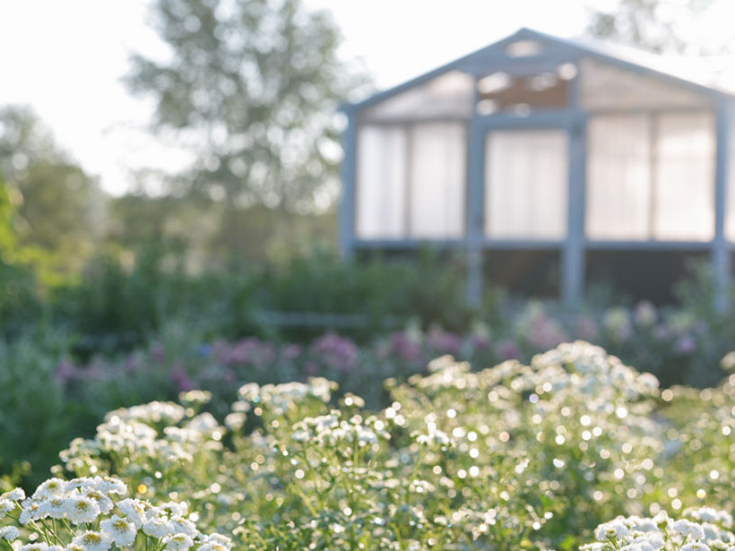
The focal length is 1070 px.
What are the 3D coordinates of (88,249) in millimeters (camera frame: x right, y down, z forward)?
(-6154, -573, 23876)

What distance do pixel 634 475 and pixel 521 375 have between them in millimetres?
857

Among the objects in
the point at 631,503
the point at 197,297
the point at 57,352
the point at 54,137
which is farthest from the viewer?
the point at 54,137

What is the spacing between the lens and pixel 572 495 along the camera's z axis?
11.8ft

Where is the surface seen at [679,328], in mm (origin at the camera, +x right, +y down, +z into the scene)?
(2285, 387, 7805)

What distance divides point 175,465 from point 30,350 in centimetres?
279

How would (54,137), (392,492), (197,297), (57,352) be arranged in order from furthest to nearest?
1. (54,137)
2. (197,297)
3. (57,352)
4. (392,492)

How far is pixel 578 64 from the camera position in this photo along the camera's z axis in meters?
11.7

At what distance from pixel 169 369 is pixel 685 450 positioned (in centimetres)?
287

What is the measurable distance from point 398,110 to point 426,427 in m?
10.8

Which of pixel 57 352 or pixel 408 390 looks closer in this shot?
pixel 408 390

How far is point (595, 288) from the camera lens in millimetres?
11796

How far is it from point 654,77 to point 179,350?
23.3 feet

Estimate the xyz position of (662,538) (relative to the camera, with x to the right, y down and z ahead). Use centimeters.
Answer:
(59, 53, 214)

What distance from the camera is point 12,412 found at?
5014 mm

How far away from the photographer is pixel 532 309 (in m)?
8.58

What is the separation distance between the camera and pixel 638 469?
3.87 meters

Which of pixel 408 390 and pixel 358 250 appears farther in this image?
pixel 358 250

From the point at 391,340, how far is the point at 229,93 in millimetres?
21444

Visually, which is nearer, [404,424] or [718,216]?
[404,424]

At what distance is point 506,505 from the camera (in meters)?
2.95

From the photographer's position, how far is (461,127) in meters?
12.9

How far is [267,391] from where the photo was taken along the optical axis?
3.08 m
